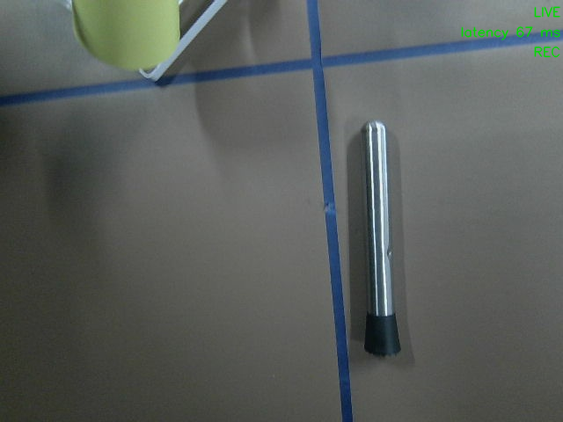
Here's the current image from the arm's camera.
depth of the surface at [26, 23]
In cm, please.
39.3 cm

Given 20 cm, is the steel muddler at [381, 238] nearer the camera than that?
no

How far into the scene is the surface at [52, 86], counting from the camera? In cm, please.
39.4 cm

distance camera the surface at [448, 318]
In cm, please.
37.6 cm

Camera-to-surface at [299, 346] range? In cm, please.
38.9 cm

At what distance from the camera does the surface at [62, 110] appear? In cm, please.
39.5 cm

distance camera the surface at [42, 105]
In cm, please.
39.6 cm

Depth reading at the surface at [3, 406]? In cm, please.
41.5 cm

